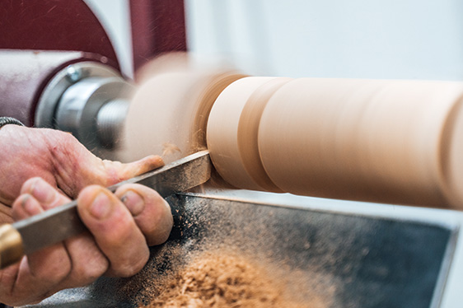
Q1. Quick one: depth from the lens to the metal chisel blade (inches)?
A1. 18.3

